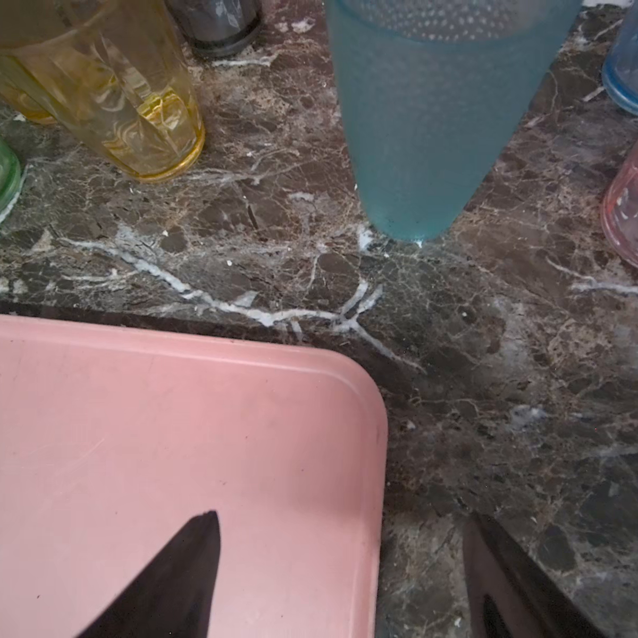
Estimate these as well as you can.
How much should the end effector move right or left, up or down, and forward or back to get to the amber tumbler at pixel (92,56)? Head 100 mm to the left, 116 mm up and 122 mm forward.
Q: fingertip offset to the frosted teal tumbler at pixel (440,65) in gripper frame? 29 mm to the right, 104 mm up and 55 mm forward in the hand's frame.
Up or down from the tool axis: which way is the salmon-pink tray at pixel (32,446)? To aim directly at the salmon-pink tray at pixel (32,446), the end effector must shift, in its own frame, down.
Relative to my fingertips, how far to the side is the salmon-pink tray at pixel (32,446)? 159 mm to the left, approximately.
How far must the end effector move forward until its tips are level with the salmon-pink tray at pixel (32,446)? 83 mm ahead.
